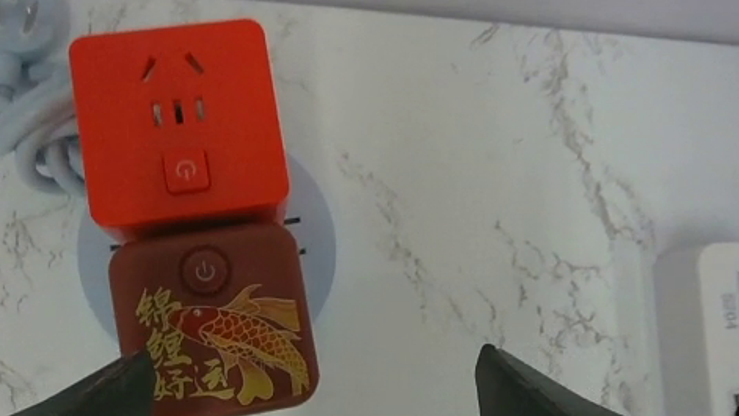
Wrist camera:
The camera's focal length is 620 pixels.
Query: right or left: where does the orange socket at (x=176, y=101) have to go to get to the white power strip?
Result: Right
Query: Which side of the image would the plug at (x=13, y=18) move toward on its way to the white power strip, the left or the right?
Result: Right
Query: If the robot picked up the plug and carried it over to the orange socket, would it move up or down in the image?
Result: Down
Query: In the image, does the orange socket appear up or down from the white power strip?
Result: Up
